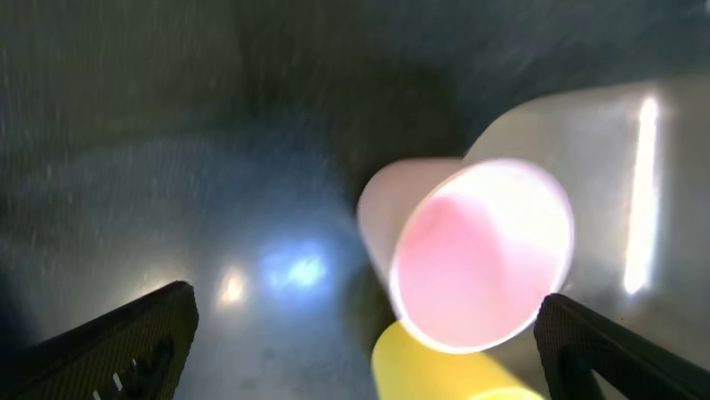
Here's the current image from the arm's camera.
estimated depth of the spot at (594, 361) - 7.3 cm.
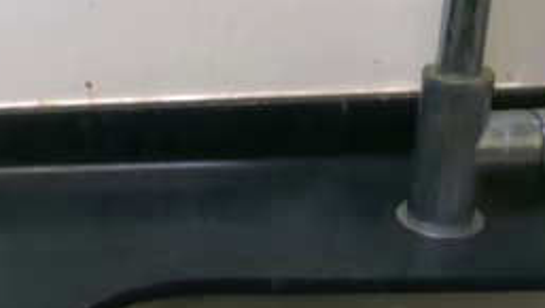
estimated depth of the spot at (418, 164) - 44.9 cm.
